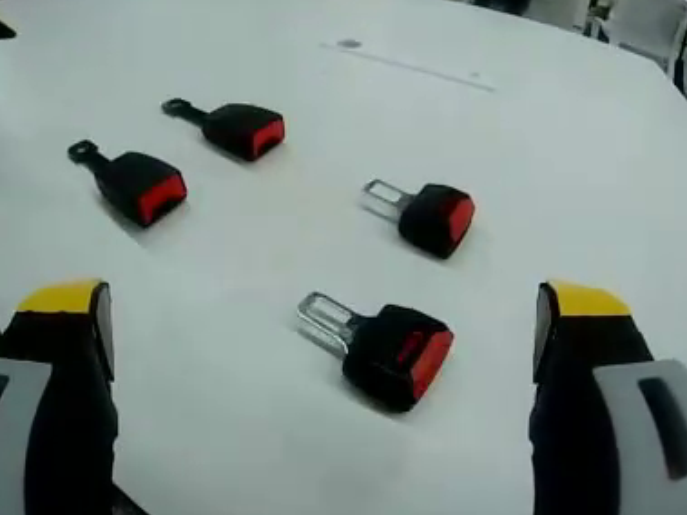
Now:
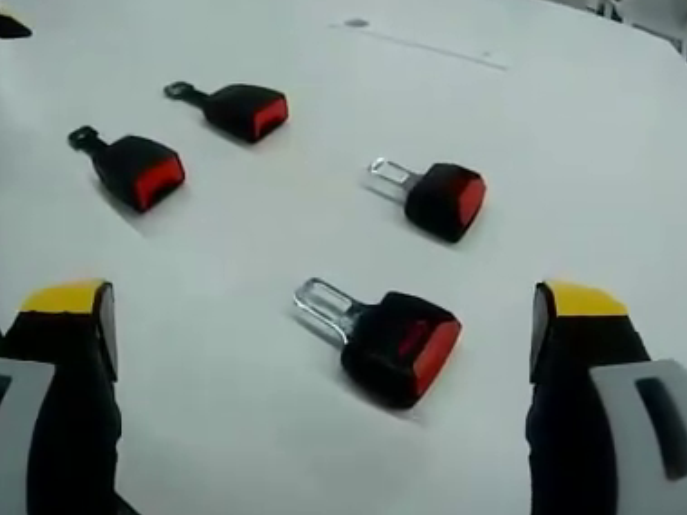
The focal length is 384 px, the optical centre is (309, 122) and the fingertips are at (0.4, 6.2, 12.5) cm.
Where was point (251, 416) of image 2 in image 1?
[255, 422]
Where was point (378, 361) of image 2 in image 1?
[378, 368]
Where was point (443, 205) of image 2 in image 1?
[434, 224]
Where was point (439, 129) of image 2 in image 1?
[431, 149]
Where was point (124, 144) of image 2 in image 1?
[126, 160]
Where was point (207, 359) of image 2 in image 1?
[211, 369]
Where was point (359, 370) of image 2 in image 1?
[359, 377]
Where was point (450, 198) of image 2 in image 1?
[441, 217]
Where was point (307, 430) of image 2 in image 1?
[309, 434]
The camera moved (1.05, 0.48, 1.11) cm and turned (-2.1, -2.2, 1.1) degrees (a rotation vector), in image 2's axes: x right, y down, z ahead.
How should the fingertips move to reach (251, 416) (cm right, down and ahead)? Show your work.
In image 1: (255, 422)
Lens distortion: too large to triangulate
Estimated depth ≈ 14.2 cm
Right of the camera ≈ -2.8 cm
Down from the camera ≈ 14.0 cm
From the fingertips = (right, down, depth) − fingertips = (-2.8, 14.0, 14.2) − (0.4, 6.2, 12.5) = (-3.2, 7.8, 1.7) cm
Would closing now pinch that exact spot? no
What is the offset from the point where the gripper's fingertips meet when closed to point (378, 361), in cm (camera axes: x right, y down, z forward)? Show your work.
In image 1: (378, 368)
Lens distortion: too large to triangulate
Estimated depth ≈ 14.7 cm
Right of the camera ≈ 3.1 cm
Down from the camera ≈ 10.8 cm
From the fingertips = (right, down, depth) − fingertips = (3.1, 10.8, 14.7) − (0.4, 6.2, 12.5) = (2.7, 4.6, 2.2) cm
Would closing now pinch that exact spot? no
